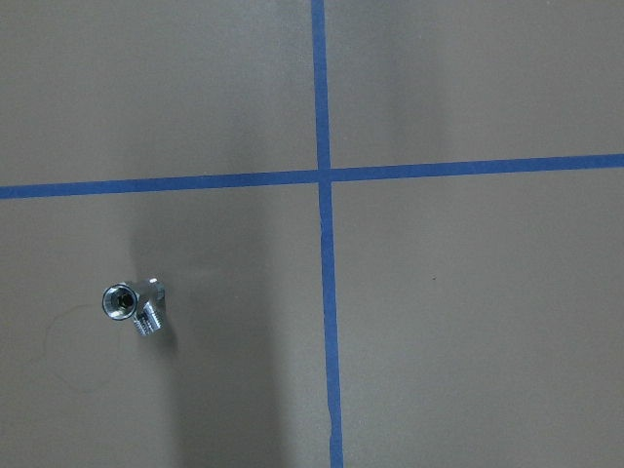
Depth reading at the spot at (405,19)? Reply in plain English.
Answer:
The estimated depth of the spot at (405,19) from the camera is 34.9 centimeters.
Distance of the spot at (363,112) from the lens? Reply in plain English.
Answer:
From the lens, the spot at (363,112) is about 35.1 centimeters away.
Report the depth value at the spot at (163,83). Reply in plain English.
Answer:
The spot at (163,83) is at a depth of 35.5 centimeters.
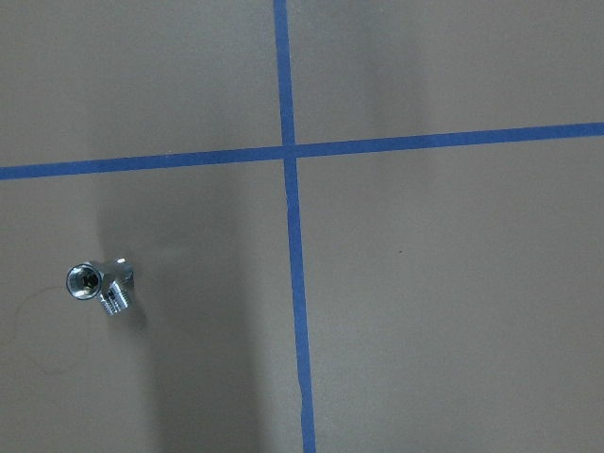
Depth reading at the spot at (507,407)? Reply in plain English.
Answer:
The estimated depth of the spot at (507,407) from the camera is 34.8 centimeters.
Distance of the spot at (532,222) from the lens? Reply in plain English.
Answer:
From the lens, the spot at (532,222) is about 34.2 centimeters away.
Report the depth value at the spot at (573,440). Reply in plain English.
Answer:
The spot at (573,440) is at a depth of 34.8 centimeters.
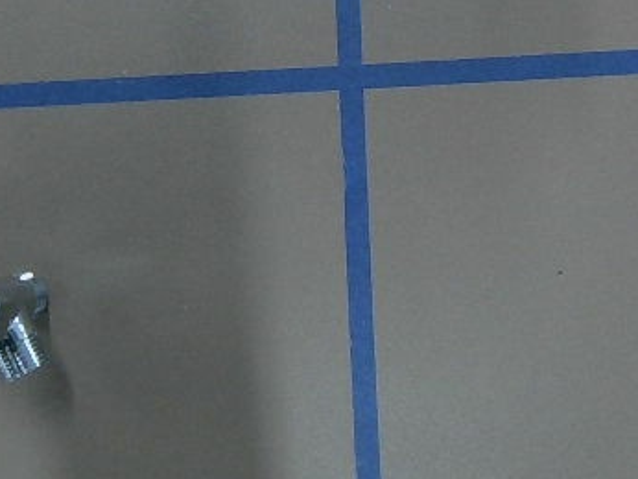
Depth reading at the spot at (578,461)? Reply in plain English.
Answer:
The estimated depth of the spot at (578,461) from the camera is 35.8 centimeters.
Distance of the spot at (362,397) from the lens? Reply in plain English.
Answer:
From the lens, the spot at (362,397) is about 35.9 centimeters away.
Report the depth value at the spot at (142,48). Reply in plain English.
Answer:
The spot at (142,48) is at a depth of 35.1 centimeters.
